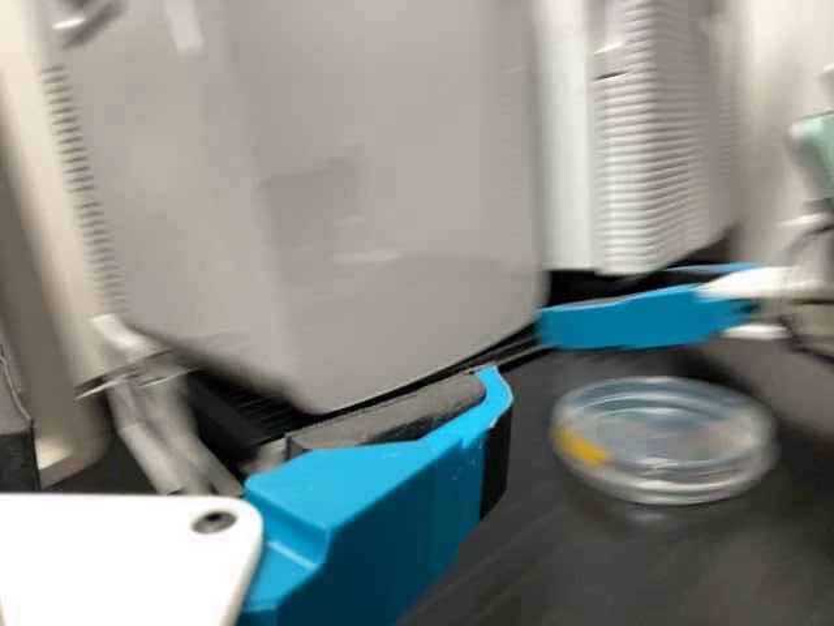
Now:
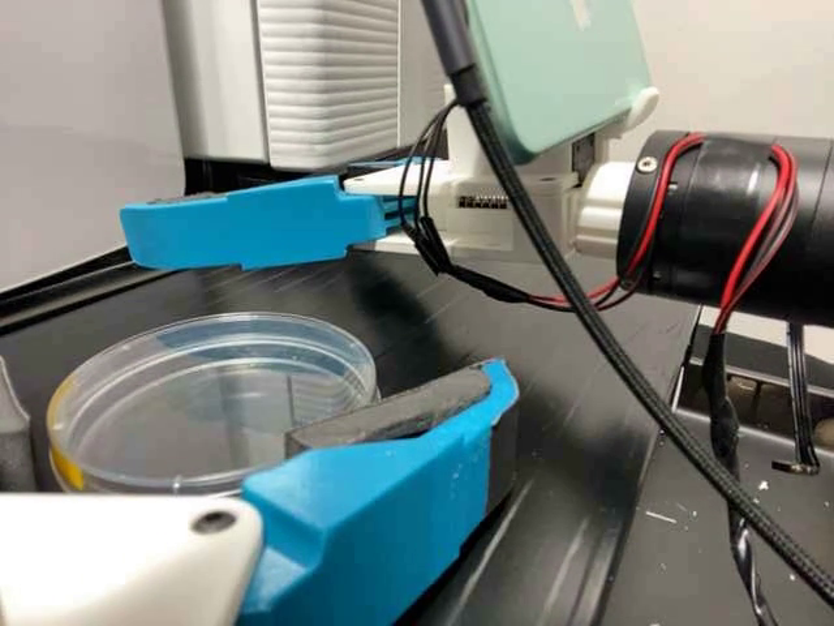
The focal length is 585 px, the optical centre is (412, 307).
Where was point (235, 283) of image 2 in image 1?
[596, 358]
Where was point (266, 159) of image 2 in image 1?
[600, 267]
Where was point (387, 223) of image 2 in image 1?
[739, 312]
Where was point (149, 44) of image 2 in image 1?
[529, 196]
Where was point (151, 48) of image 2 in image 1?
[530, 199]
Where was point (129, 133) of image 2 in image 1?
[516, 256]
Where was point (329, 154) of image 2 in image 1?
[650, 262]
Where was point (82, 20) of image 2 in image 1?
[500, 187]
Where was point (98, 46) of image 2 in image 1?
[506, 202]
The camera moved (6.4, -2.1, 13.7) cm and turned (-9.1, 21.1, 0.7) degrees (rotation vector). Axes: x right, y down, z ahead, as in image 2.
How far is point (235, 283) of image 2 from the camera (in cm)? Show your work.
Same point in image 1: (596, 358)
Lens distortion: small
Without the rotation = (596, 358) rotated by (9.1, -21.1, -0.7) degrees = (374, 263)
Disparity in x = 374 - 235 = 139 px
Pixels from centre = 374 - 412 = -38 px
Depth = (focal length * move right - pixels from centre * move ahead) / disparity = (585 * 6.4 - (-38) * 13.7) / 139 = (3744 - (-520.6)) / 139 = 4264.6 / 139 = 30.7 cm
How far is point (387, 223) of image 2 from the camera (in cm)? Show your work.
Same point in image 1: (739, 312)
Lens distortion: small
Without the rotation = (739, 312) rotated by (9.1, -21.1, -0.7) degrees = (496, 220)
Disparity in x = 496 - 387 = 109 px
Pixels from centre = 496 - 412 = 84 px
Depth = (focal length * move right - pixels from centre * move ahead) / disparity = (585 * 6.4 - 84 * 13.7) / 109 = (3744 - 1150.8) / 109 = 2593.2 / 109 = 23.8 cm
